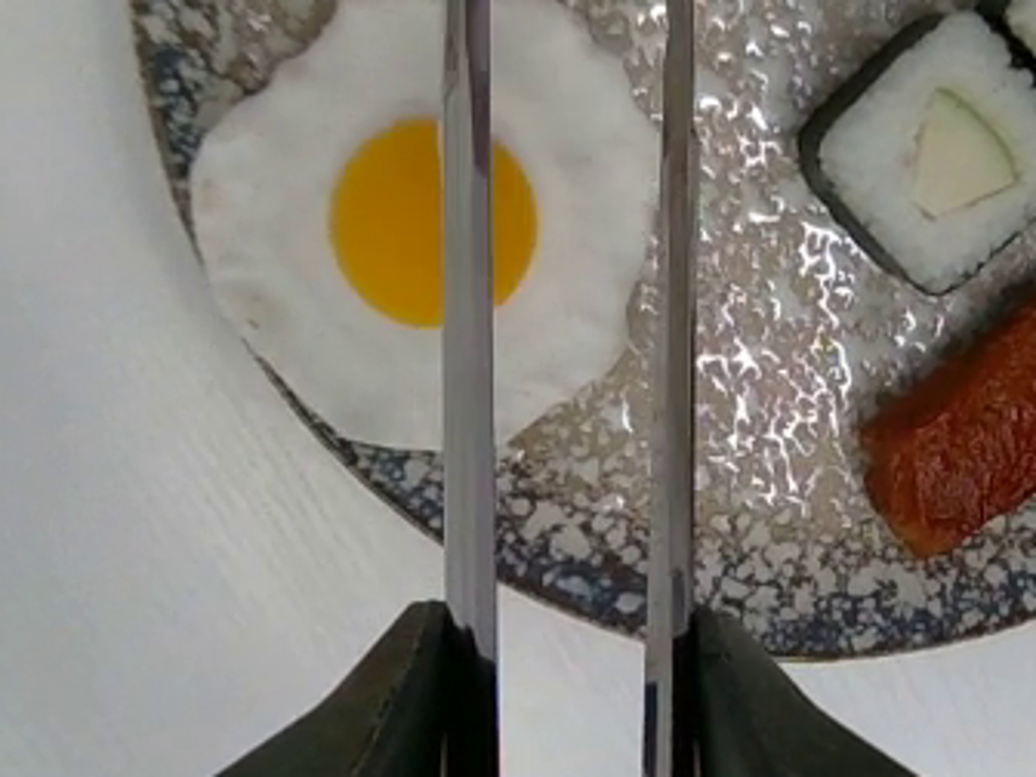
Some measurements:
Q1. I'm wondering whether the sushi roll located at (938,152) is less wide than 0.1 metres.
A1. yes

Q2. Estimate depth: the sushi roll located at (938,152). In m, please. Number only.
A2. 0.221

